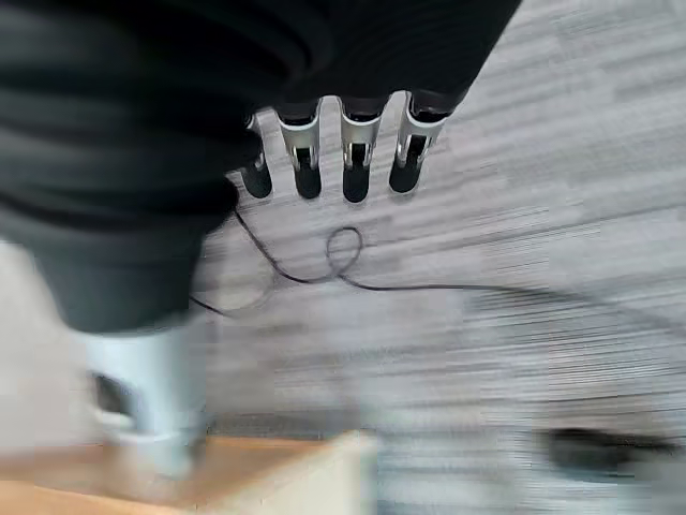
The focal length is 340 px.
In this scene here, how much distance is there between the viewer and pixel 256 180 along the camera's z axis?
0.19 metres

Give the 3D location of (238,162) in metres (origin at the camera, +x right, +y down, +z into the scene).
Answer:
(-0.018, -0.022, 0.067)

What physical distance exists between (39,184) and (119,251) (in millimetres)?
32

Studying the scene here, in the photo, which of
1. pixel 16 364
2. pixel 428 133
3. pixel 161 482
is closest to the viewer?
pixel 428 133

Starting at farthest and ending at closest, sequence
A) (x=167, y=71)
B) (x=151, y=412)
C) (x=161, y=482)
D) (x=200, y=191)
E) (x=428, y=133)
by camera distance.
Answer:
(x=161, y=482), (x=151, y=412), (x=428, y=133), (x=200, y=191), (x=167, y=71)

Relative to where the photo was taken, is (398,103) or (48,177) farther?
(398,103)

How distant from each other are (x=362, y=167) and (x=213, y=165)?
0.13 metres

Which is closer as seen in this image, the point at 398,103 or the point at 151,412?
the point at 151,412

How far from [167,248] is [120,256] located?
0.01 meters

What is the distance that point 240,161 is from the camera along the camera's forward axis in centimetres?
6.8

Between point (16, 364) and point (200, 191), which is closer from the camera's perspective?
point (200, 191)

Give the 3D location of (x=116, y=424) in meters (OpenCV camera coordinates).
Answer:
(-0.111, 0.079, 0.178)

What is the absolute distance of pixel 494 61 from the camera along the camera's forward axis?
0.59 meters

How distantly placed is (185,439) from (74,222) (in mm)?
177

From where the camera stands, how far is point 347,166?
18.0 centimetres

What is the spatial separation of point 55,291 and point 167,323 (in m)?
0.04

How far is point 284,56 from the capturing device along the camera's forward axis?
5.4 centimetres

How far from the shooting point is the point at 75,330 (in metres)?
0.12

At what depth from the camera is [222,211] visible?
0.08 metres

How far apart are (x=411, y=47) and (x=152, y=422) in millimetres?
199

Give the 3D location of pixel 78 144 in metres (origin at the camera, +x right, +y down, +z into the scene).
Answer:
(-0.036, -0.019, 0.050)

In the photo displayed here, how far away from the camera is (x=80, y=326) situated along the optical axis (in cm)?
11.4

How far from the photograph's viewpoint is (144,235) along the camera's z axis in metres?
0.08
